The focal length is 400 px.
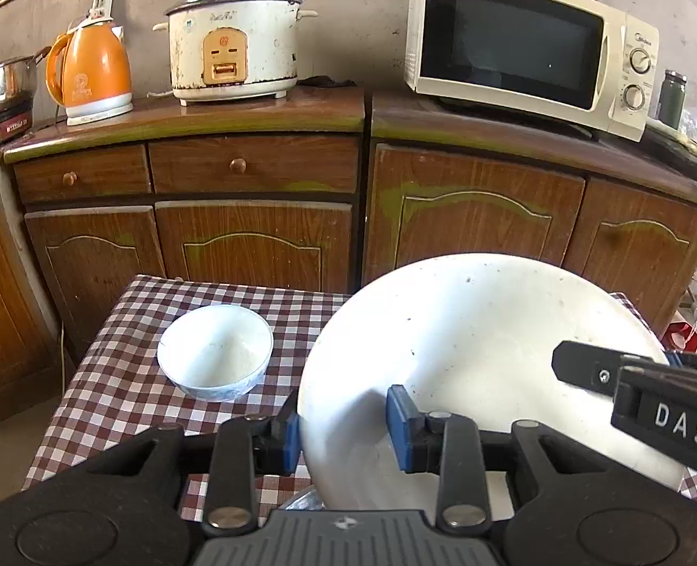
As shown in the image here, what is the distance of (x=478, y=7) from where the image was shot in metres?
0.515

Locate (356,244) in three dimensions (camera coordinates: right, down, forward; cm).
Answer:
(1.4, -7.0, 71.7)

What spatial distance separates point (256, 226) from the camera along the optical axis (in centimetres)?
68.9

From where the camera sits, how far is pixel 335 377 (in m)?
0.145

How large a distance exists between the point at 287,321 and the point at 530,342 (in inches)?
16.54

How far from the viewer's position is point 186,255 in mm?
724

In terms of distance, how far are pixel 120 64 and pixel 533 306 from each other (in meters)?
0.909

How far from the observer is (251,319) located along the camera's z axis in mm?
455

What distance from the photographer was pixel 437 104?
2.317ft

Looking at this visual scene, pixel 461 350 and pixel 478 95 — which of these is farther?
pixel 478 95

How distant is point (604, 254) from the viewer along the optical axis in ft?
2.152

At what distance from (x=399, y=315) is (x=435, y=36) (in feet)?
1.899

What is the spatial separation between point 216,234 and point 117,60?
1.564 ft

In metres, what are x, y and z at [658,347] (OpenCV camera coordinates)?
(0.130, 0.025, 0.128)

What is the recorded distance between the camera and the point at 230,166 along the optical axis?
611 millimetres

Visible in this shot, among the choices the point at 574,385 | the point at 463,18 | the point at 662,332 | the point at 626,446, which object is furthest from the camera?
the point at 662,332

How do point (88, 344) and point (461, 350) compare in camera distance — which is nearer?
point (461, 350)
